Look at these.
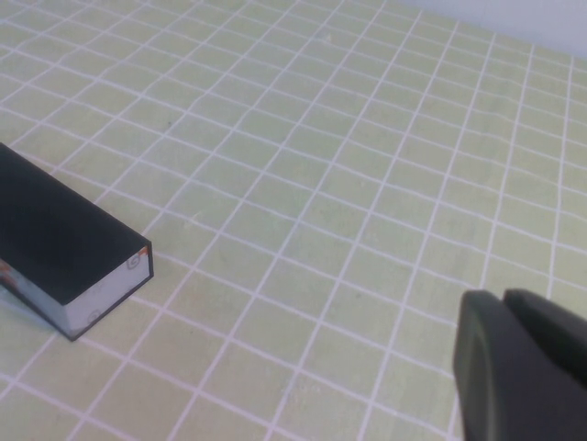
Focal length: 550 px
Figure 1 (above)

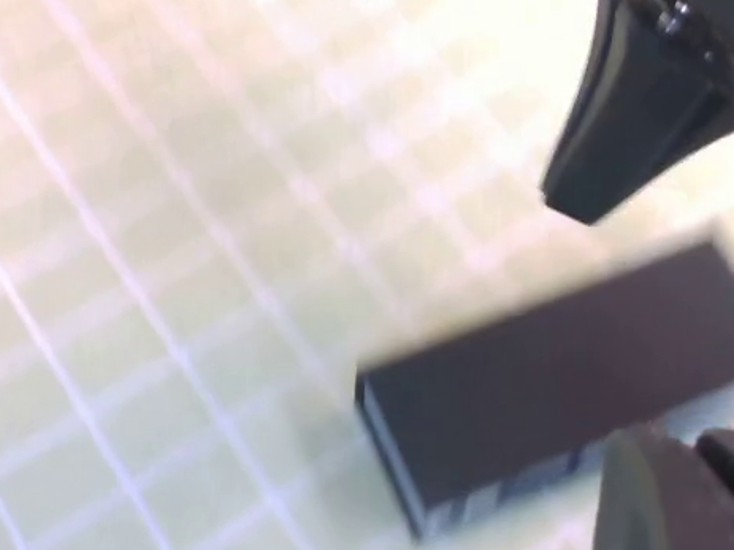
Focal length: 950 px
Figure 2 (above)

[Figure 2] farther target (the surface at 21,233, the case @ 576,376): the surface at 21,233
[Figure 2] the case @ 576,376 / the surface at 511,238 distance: 93 mm
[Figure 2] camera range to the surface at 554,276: 439 mm
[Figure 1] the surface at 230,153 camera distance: 516 mm
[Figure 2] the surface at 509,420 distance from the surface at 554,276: 95 mm
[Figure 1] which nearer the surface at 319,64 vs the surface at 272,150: the surface at 272,150
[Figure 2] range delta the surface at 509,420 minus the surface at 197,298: -62 mm
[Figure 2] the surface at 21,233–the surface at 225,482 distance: 157 mm
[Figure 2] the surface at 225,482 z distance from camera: 390 mm
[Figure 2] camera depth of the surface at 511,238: 447 mm
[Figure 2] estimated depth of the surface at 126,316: 425 mm
